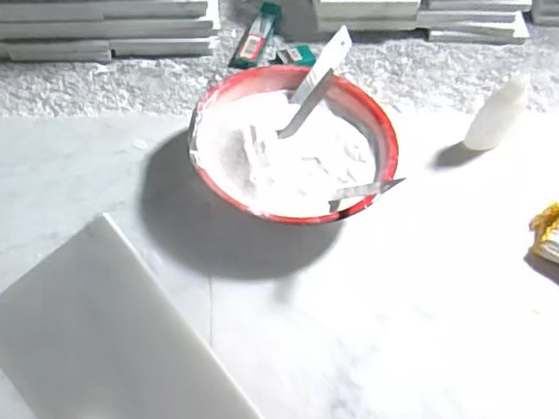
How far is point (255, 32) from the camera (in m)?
0.66
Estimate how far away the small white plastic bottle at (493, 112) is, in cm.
54.4
